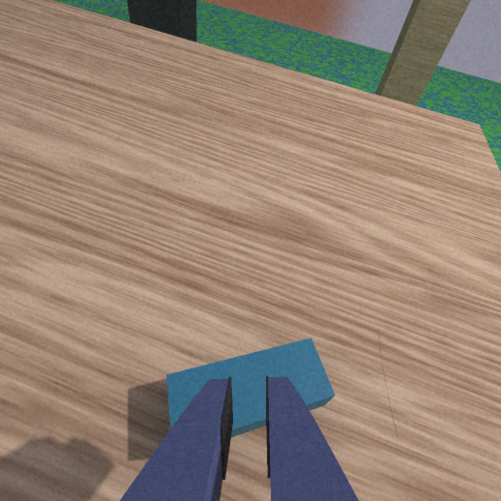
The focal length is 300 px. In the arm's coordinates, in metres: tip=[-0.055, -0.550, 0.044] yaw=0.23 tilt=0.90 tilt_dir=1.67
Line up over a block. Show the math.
Block: pixel (252, 382)
Where the gripper would land if lowered vertically: (234, 437)
Offset right in the picture ≈ 0.007 m
Offset up in the picture ≈ 0.021 m
Picture right, in the arm's axes = (cos(yaw), sin(yaw)) = (cos(0.23), sin(0.23)) = (0.974, 0.228)
Picture up, in the arm's axes = (-sin(yaw), cos(yaw)) = (-0.228, 0.974)
Move = offset right · picture right + offset up · picture up = 0.007 · (0.974, 0.228) + 0.021 · (-0.228, 0.974) = (0.002, 0.022) m
Goal = tip + move = (-0.055, -0.550) + (0.002, 0.022) = (-0.053, -0.528) m
Length of the move = √(0.002² + 0.022²) = 0.022 m
Already lined up (within 0.02 m)? 0.022 ≥ 0.02, so no
